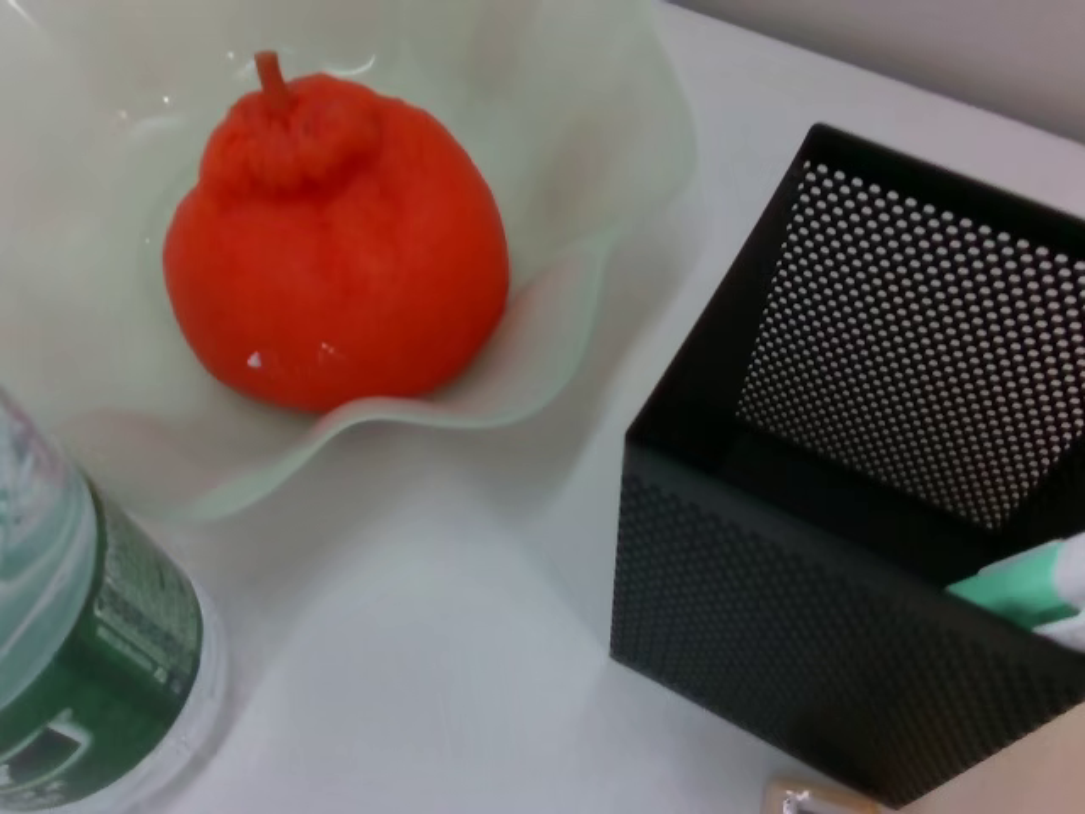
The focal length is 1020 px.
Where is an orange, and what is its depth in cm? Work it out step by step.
Location: (331, 246)
Edge pixels: (191, 191), (498, 323)
Size in pixels = sqrt((498 - 191)^2 + (323 - 191)^2) = 334 px
True size ≈ 8.0 cm
Distance = focal length * true size / size in pixels = 1020 * 8.0 / 334 = 24.4 cm
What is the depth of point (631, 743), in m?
0.233
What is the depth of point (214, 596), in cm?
25.3
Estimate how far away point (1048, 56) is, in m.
0.308
